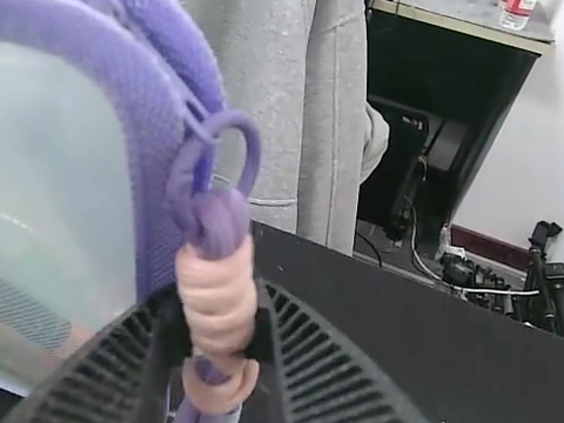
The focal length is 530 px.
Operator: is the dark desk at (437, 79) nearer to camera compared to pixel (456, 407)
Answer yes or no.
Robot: no
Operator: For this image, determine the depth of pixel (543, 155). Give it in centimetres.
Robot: 162.3 centimetres
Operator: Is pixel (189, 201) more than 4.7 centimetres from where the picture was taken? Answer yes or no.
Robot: yes
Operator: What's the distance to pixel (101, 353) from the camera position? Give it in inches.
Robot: 3.9 inches
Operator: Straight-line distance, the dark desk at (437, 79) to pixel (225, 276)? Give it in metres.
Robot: 1.614 metres
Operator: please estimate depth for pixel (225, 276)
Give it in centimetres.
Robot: 10.8 centimetres
